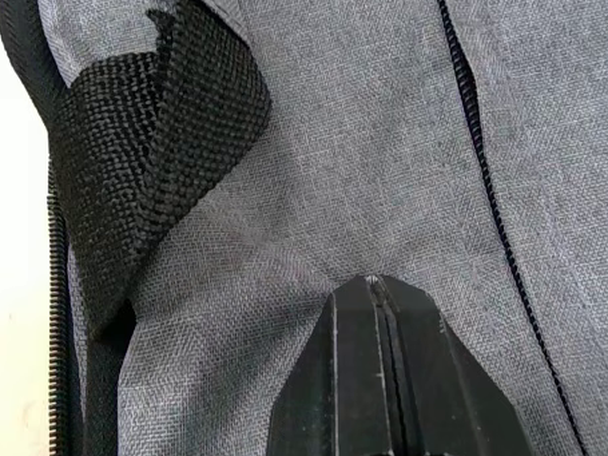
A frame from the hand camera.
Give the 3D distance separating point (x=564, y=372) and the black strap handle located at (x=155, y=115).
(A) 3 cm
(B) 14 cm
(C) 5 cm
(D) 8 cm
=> D
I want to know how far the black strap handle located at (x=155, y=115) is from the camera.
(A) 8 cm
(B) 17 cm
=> A
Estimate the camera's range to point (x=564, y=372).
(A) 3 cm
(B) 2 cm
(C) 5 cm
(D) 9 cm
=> D
